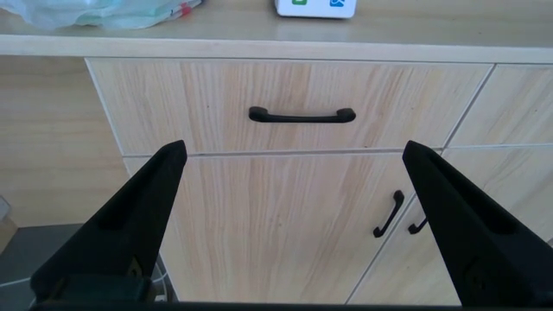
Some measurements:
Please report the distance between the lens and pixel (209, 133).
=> Looks like 366 mm.
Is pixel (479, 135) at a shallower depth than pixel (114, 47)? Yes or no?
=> No.
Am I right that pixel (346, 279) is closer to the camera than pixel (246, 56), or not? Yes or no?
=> No.
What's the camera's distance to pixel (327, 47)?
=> 307 mm from the camera.
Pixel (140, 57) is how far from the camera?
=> Approximately 293 mm.
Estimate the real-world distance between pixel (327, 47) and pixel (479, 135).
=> 280 mm or so.
